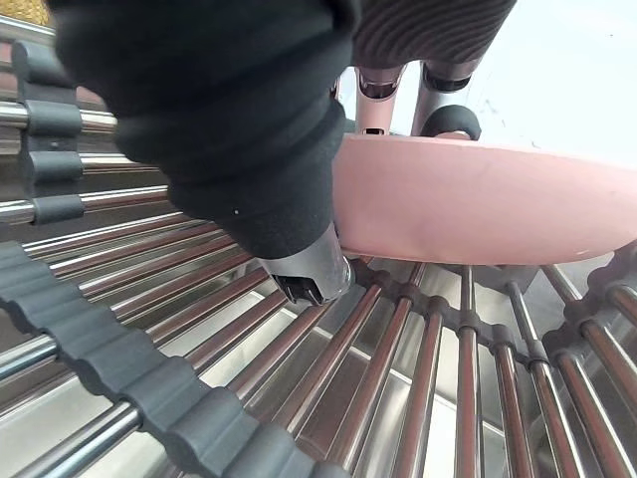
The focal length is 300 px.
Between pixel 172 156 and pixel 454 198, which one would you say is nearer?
pixel 172 156

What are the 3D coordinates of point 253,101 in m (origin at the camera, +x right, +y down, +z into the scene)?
(-0.008, -0.021, 0.042)

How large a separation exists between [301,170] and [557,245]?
64mm

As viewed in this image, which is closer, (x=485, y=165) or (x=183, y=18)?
(x=183, y=18)

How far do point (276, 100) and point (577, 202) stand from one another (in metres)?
0.07

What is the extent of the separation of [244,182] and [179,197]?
0.01 metres

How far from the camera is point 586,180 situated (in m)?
0.06

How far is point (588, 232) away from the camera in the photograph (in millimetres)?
66

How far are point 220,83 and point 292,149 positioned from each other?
14 mm

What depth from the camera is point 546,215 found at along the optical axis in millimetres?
67

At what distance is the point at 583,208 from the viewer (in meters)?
0.06

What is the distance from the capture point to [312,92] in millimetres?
47

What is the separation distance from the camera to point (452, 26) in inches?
2.46

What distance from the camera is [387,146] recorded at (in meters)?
0.07

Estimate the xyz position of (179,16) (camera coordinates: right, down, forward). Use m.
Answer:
(-0.017, -0.030, 0.038)

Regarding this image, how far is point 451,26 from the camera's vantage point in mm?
62

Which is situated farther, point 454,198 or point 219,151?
point 454,198

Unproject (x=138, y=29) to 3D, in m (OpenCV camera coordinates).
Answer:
(-0.023, -0.029, 0.039)

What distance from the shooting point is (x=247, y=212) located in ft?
0.17
